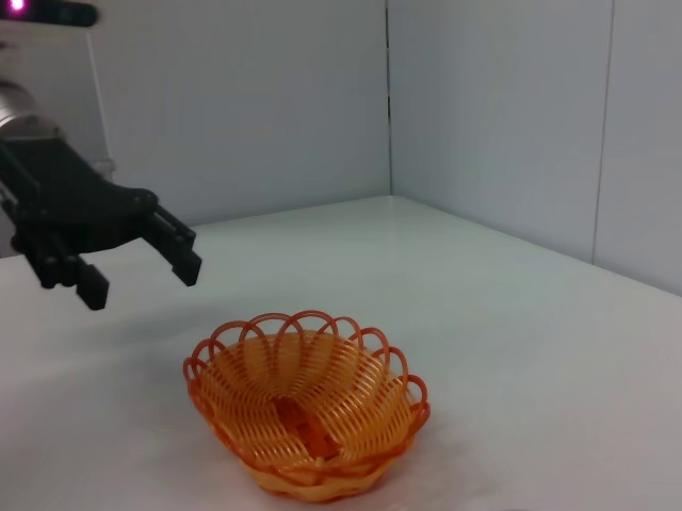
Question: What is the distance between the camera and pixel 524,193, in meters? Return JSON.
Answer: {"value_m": 0.732}

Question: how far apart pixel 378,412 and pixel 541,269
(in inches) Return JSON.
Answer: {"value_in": 12.8}

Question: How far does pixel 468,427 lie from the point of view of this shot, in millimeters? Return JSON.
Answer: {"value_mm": 386}

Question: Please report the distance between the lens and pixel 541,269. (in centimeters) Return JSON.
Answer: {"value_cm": 64.1}

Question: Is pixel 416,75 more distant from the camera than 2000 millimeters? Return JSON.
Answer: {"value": false}

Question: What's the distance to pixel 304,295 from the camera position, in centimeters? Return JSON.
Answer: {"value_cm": 60.5}

